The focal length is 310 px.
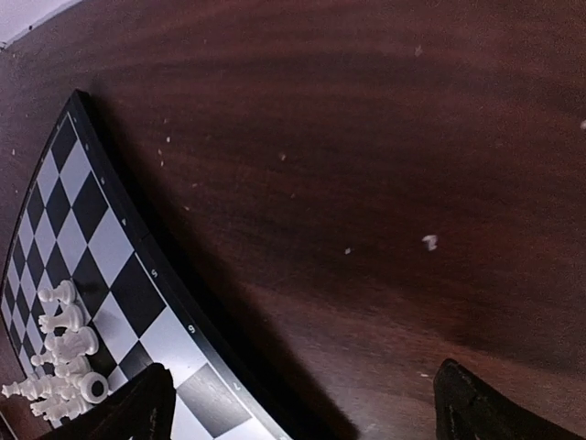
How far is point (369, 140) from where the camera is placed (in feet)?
0.389

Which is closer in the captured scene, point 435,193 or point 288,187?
point 435,193

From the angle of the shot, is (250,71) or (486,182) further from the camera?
(250,71)

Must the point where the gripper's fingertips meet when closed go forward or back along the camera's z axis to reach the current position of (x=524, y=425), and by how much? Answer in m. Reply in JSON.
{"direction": "back", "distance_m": 0.045}

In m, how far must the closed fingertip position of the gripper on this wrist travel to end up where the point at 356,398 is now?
0.041

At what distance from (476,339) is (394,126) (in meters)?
0.091

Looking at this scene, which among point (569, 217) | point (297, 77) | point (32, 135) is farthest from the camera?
point (32, 135)

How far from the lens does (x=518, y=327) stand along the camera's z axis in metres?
0.095

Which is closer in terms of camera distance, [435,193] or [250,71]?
[435,193]

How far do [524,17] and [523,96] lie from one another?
0.042 meters

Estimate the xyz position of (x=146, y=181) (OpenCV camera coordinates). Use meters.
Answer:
(-0.085, -0.021, 0.159)

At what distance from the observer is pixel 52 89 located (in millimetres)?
217

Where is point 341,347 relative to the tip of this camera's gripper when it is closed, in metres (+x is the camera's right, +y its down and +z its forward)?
(0.016, -0.001, 0.028)

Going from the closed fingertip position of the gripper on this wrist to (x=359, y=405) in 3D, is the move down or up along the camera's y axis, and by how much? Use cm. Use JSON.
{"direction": "down", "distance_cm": 2.7}

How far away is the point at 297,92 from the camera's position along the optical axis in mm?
130

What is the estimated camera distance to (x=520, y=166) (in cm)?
9.7

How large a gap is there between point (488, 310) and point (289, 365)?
3.41 inches

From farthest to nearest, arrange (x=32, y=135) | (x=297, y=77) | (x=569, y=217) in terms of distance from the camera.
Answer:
(x=32, y=135), (x=297, y=77), (x=569, y=217)

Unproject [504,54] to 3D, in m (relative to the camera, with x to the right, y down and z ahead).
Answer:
(0.087, -0.069, 0.098)

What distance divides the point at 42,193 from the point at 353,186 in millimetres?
226

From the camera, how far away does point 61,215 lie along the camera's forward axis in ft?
0.552

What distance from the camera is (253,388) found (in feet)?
0.386

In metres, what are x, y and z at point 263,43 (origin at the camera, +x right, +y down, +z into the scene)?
(-0.017, -0.086, 0.136)

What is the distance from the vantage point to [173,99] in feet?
0.508

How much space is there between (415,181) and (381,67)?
5.1 centimetres

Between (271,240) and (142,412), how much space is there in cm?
8.4

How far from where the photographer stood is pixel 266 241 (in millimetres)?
133
